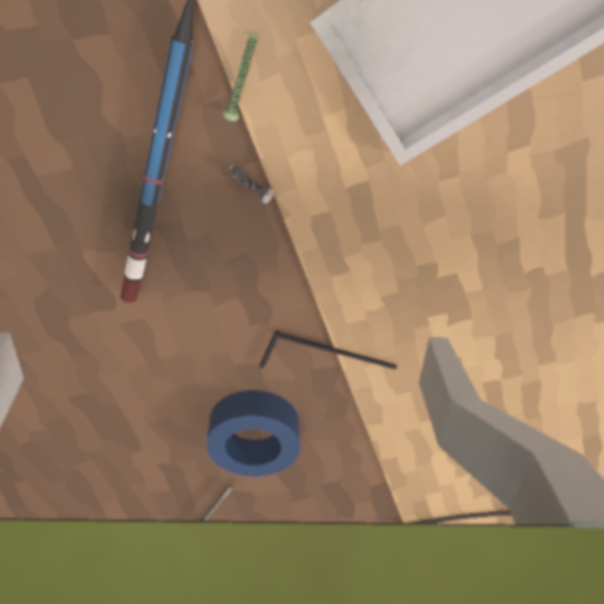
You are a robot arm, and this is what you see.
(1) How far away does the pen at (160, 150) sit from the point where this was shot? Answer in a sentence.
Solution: The distance between the lens and the pen at (160, 150) is 23.0 cm.
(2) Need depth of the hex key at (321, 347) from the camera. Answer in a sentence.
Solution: The hex key at (321, 347) has a depth from the camera of 30.5 cm.
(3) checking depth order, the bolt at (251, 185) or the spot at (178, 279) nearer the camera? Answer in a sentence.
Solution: The bolt at (251, 185) and the spot at (178, 279) differ in depth, and the closer of them is the bolt at (251, 185).
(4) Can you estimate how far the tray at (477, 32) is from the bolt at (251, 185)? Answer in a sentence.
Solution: Going straight from the bolt at (251, 185) to the tray at (477, 32) covers 10.2 cm.
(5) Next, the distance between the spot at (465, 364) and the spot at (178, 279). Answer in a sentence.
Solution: As the crow flies, the spot at (465, 364) to the spot at (178, 279) is 15.8 cm.
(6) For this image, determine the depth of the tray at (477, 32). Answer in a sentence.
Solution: The camera is separated from the tray at (477, 32) by 21.5 cm.
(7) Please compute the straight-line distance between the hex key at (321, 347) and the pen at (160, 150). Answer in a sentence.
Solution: The distance from the hex key at (321, 347) to the pen at (160, 150) is 13.1 cm.
